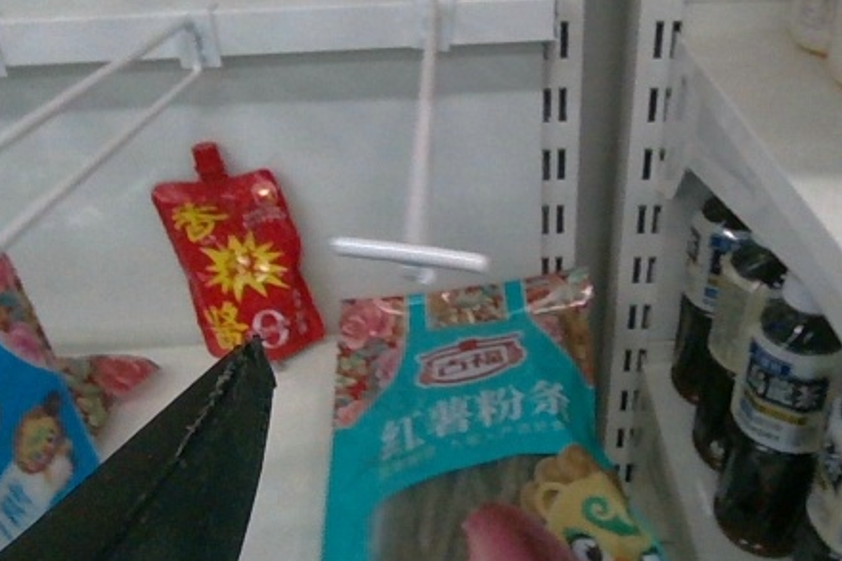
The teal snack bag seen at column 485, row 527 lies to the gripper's left.
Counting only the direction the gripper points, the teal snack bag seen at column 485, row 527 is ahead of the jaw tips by 190 millimeters.
